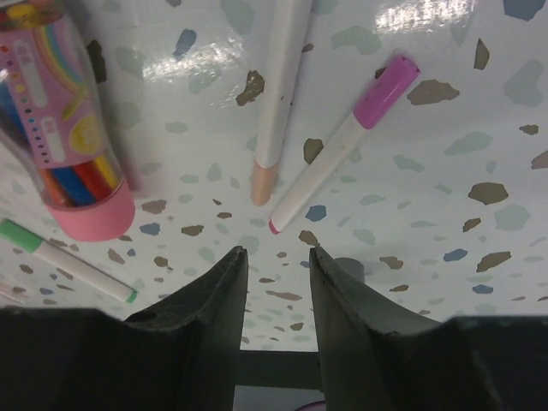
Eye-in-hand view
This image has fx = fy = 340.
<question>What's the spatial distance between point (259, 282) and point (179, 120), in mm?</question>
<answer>155 mm</answer>
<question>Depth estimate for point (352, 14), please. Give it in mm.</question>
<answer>128 mm</answer>
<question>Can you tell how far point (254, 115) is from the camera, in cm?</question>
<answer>16.4 cm</answer>
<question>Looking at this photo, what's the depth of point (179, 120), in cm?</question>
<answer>17.2 cm</answer>
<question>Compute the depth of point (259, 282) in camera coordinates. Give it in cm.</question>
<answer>28.0 cm</answer>
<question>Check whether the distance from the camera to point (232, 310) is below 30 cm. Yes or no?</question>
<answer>yes</answer>
